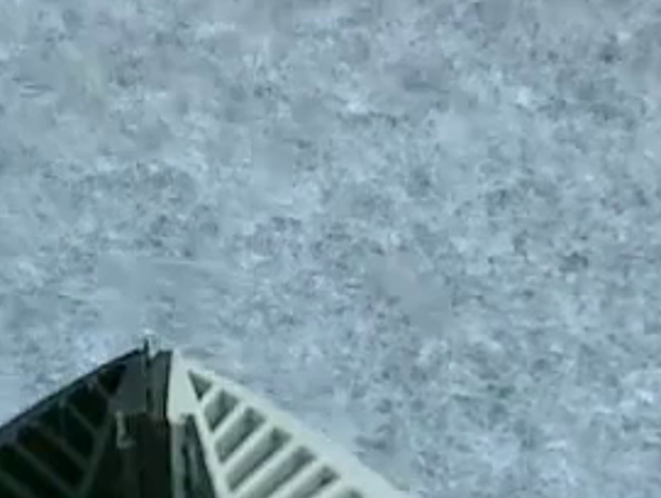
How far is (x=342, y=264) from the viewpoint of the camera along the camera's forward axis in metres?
0.151

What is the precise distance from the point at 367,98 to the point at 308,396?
0.041m

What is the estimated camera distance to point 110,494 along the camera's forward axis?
0.111 m

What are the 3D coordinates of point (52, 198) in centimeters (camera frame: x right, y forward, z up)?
(-3.8, 14.9, 0.7)

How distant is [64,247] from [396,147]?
0.155 ft

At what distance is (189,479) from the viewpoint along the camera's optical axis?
113 millimetres

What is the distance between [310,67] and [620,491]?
7.0 cm

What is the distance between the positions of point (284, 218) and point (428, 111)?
24 millimetres

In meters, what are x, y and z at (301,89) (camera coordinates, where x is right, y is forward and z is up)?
(-0.004, 0.150, 0.022)

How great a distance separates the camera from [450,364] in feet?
0.498

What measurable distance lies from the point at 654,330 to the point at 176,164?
67 mm

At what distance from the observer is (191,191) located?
0.149 meters

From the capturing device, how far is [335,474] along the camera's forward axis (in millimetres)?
104

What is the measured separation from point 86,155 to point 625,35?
0.074 meters

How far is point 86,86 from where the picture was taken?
14.9 cm

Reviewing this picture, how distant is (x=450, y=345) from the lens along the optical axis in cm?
15.2

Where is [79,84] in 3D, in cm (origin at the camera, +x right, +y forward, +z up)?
(-3.4, 14.9, 2.3)

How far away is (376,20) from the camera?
0.493 ft
